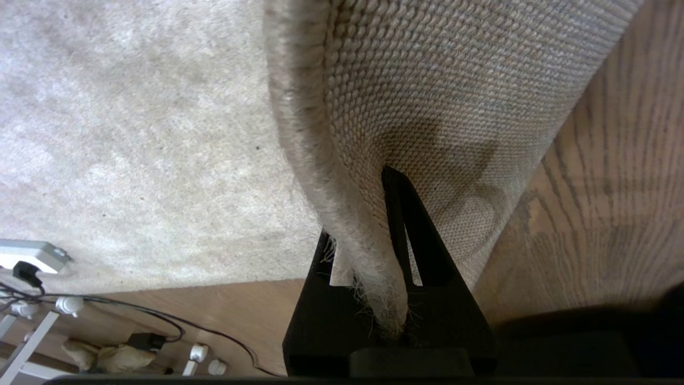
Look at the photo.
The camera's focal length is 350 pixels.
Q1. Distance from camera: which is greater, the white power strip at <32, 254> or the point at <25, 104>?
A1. the white power strip at <32, 254>

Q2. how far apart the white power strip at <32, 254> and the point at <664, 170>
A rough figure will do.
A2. 85 centimeters

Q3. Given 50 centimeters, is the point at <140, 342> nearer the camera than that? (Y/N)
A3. N

